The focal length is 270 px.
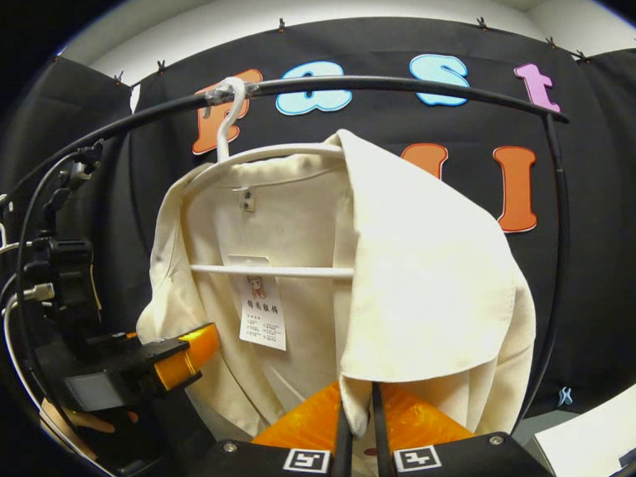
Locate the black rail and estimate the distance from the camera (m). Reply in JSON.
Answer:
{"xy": [393, 86], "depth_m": 0.219}

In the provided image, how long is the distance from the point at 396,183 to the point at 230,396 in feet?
1.046

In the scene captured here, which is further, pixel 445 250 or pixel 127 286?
pixel 127 286

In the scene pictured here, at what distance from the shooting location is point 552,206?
644 millimetres

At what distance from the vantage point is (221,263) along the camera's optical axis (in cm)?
26.5

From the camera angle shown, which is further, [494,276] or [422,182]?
[422,182]

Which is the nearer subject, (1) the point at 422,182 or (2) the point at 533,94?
(1) the point at 422,182

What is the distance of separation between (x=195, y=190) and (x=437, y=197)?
0.231 meters

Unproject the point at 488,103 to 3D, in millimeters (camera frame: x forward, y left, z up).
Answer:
(231, -195, 191)

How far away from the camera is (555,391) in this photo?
71.9cm

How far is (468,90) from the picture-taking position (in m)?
0.222

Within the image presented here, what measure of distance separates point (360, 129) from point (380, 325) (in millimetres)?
764

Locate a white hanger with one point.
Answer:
(269, 269)

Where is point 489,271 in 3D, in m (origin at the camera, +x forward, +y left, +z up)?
(0.094, -0.072, -0.015)

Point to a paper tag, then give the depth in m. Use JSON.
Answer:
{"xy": [261, 310], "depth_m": 0.236}

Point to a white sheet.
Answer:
[609, 438]

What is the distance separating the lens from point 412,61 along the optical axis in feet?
2.200

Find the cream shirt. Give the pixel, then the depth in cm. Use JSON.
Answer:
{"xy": [419, 281], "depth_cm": 9.8}

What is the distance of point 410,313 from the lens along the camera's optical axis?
9.4cm

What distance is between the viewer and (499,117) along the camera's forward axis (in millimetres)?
641

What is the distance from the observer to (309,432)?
0.242ft

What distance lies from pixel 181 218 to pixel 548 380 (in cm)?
153.0
